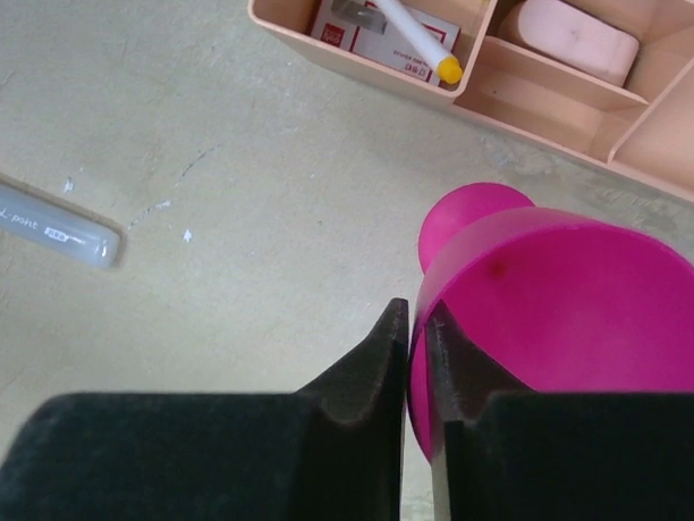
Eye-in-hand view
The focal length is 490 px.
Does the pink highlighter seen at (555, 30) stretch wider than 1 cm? yes
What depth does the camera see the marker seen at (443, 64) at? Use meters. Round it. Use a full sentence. The distance from the camera to the marker seen at (443, 64) is 0.19 m.
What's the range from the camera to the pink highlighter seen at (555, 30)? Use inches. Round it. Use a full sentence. The pink highlighter seen at (555, 30) is at a depth of 8 in.
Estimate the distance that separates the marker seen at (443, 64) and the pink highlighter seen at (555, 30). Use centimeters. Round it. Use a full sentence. The distance from the marker seen at (443, 64) to the pink highlighter seen at (555, 30) is 6 cm.
